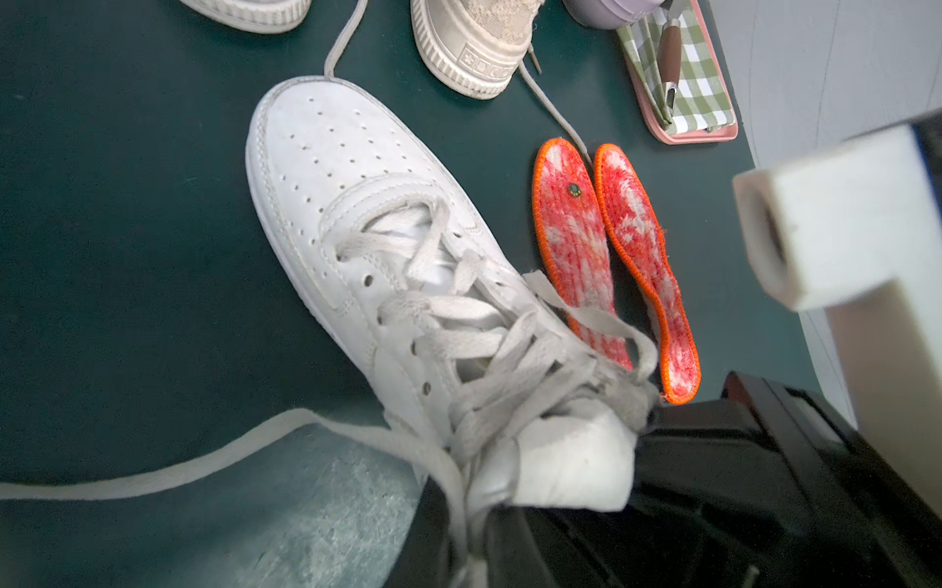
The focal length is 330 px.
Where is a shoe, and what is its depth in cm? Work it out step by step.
Pixel: (472, 35)
Edge pixels: (418, 49), (527, 49)
Span in pixels = 527 - 418 = 109 px
True span ≈ 7.0 cm
Depth = focal length * true span / span in pixels = 330 * 7.0 / 109 = 21.2 cm
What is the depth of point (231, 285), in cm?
15.3
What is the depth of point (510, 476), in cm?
7.5
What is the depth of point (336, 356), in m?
0.169
